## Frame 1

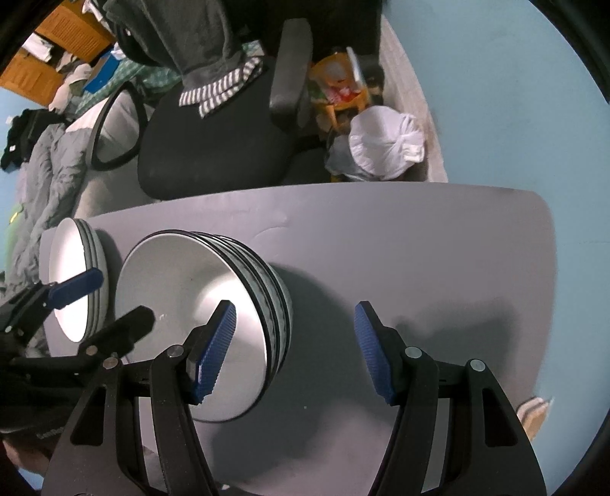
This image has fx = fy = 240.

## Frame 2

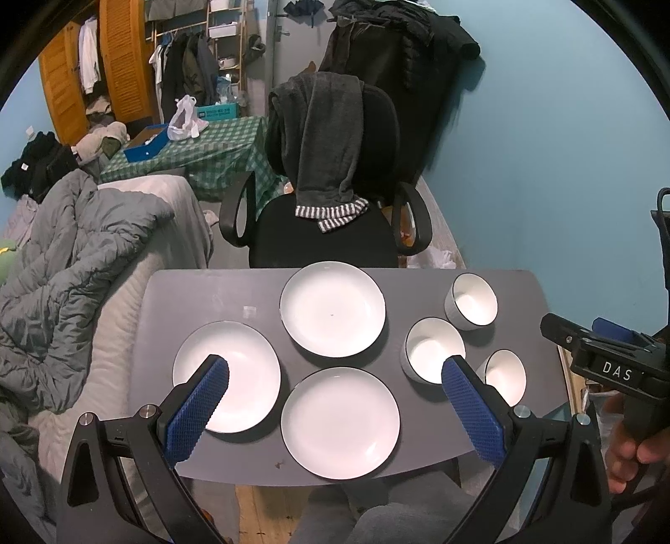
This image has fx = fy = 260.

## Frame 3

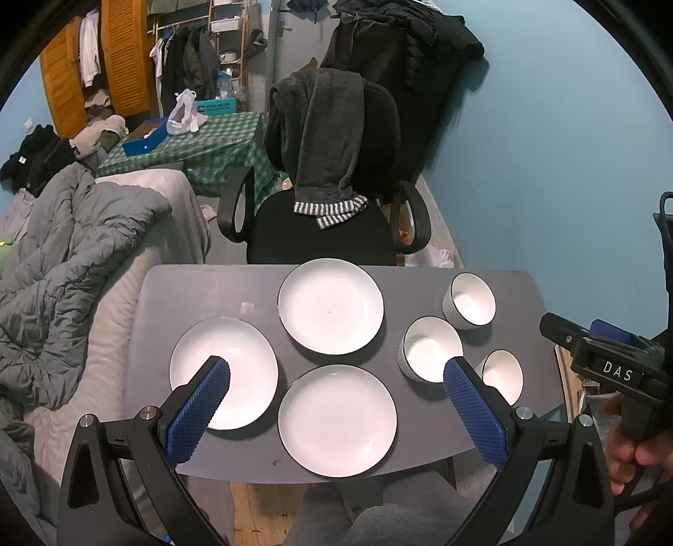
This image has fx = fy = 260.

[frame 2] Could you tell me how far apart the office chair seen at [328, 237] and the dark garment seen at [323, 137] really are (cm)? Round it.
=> 33
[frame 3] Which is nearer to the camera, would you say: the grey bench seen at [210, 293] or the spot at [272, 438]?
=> spot at [272, 438]
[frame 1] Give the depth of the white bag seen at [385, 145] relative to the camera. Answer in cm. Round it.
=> 50
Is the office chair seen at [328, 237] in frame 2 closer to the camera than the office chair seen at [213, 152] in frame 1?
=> No
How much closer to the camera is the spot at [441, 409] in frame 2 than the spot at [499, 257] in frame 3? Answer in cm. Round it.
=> 34
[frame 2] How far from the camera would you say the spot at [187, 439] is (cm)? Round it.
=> 7
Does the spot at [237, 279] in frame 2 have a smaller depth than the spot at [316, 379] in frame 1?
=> No
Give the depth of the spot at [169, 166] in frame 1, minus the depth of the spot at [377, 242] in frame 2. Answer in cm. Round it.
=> -34
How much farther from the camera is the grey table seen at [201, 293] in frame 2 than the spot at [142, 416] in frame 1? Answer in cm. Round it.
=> 21
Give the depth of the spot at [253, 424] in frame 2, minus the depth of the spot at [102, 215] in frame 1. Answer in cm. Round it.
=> 6
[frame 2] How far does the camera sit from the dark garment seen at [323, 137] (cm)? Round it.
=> 74
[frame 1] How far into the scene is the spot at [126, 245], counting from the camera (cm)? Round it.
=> 23
